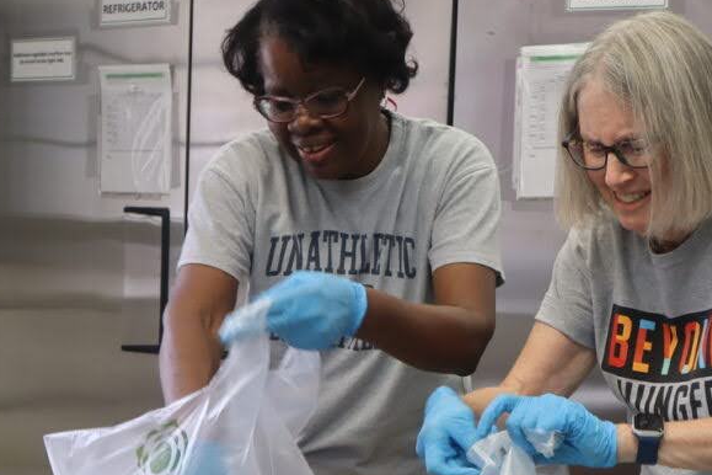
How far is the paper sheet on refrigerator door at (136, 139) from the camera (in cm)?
339.1
